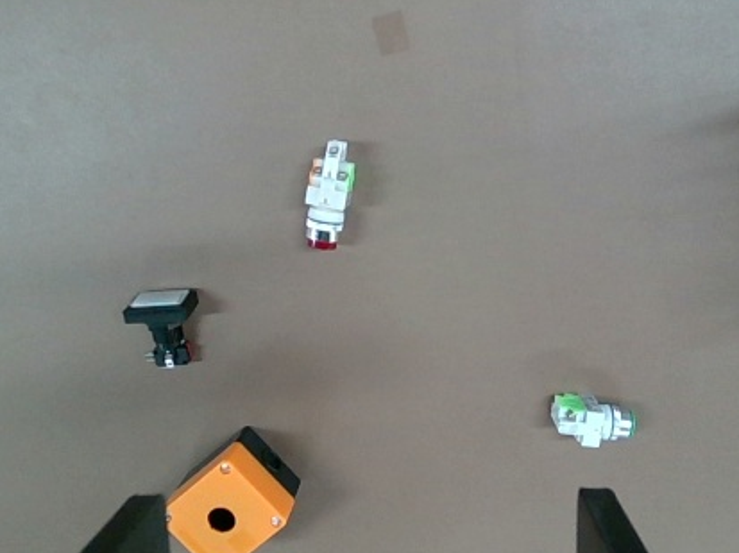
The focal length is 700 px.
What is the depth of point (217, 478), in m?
0.53
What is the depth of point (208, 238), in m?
0.56
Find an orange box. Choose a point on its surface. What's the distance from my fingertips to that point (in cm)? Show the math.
Where the fingertips would meet: at (377, 508), depth ≈ 16.4 cm
Orange box: at (233, 501), depth ≈ 52.7 cm
Ahead = object depth − fingertip depth = 52.7 − 16.4 = 36.3 cm
Right of the fingertips ≈ -13.3 cm
Down from the fingertips ≈ 13.3 cm
Distance = √(ahead² + right² + down²) = √(36.3² + (-13.3)² + 13.3²) = 40.9 cm
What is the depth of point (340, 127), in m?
0.54
